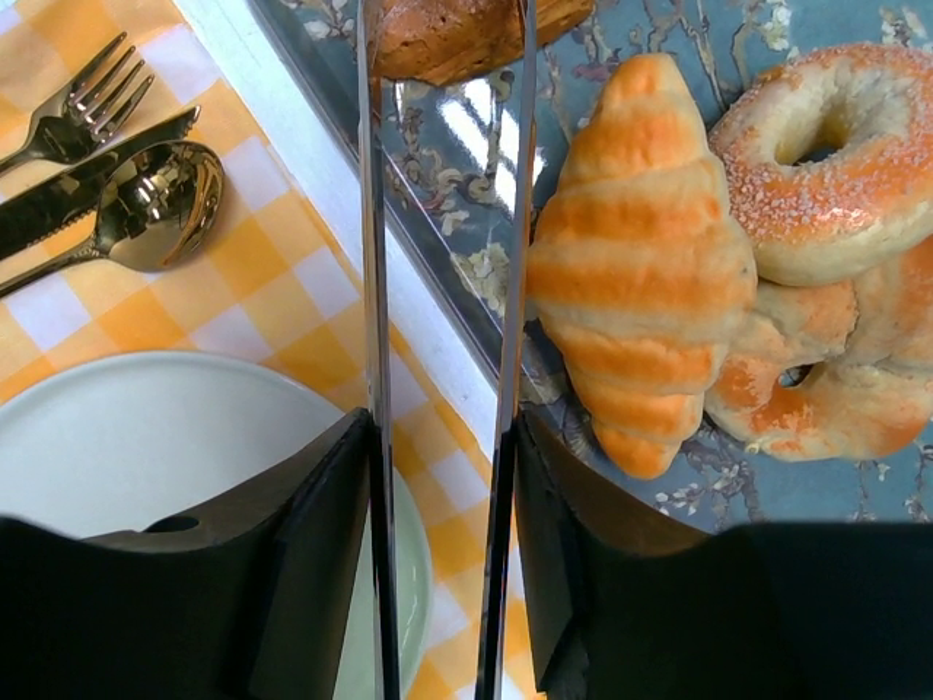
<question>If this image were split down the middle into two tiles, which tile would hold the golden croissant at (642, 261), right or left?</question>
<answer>right</answer>
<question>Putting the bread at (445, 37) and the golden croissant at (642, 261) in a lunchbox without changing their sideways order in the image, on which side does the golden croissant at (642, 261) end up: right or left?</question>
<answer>right</answer>
